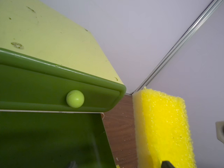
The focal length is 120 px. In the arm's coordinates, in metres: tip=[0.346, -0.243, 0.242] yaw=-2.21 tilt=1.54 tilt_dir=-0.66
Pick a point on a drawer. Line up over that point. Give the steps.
Drawer: at (23, 145)
Going straight down, the gripper lands at: (117, 160)
Error right in the image ≈ -0.093 m
Error up in the image ≈ 0.097 m
Image right, in the arm's axes = (cos(yaw), sin(yaw)) = (cos(-2.21), sin(-2.21)) = (-0.597, -0.803)
Image up, in the arm's axes = (-sin(yaw), cos(yaw)) = (0.803, -0.597)
Move = error right * image right + error up * image up = -0.093 * (-0.597, -0.803) + 0.097 * (0.803, -0.597) = (0.133, 0.017) m
Goal = tip + move = (0.346, -0.243) + (0.133, 0.017) = (0.479, -0.226) m
Length of the move = sqrt(0.133^2 + 0.017^2) = 0.134 m
Already lined up (within 0.02 m)? 0.134 >= 0.02, so no
